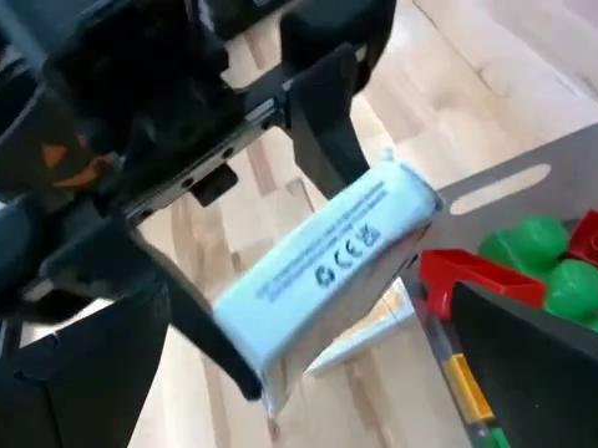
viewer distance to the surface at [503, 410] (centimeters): 8.7
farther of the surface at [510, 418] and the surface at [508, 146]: surface at [508, 146]
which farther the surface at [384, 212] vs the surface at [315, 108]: surface at [315, 108]
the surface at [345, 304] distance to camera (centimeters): 10.5
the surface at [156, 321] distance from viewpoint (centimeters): 9.5
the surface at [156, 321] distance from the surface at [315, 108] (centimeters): 8.8
